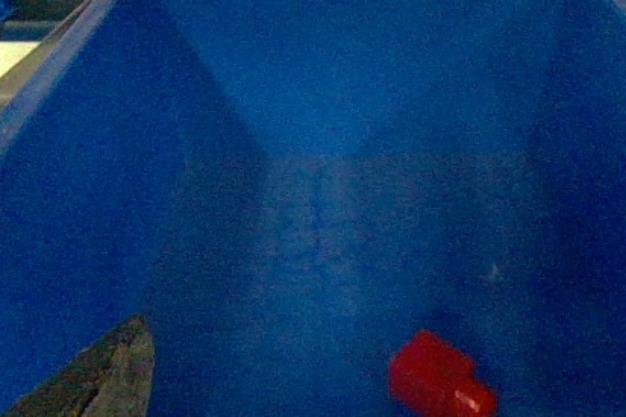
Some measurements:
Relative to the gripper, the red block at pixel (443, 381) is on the right.
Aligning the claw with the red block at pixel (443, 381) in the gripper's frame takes 4cm right and 18cm down.
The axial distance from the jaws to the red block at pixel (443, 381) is 16cm.
